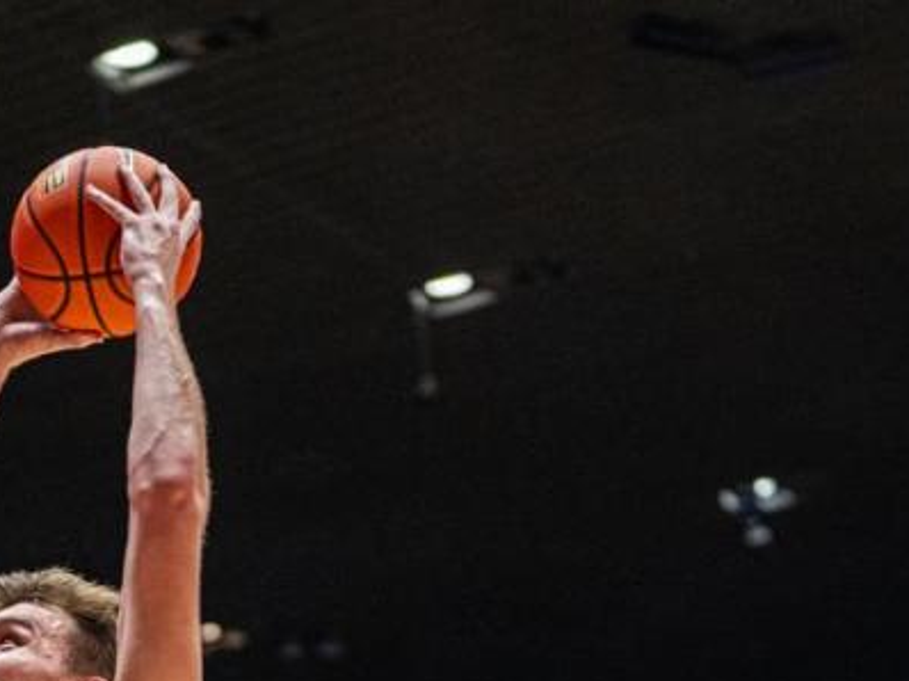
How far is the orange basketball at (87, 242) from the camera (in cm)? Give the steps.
Edge pixels: (7, 242), (201, 242)
True size ≈ 28.3 cm
Size in the image = 201 - 7 = 194 px
Focal length ≈ 3100 px
Depth = focal length × true size / size in the image = 3100 × 28.3 / 194 = 452.2 cm
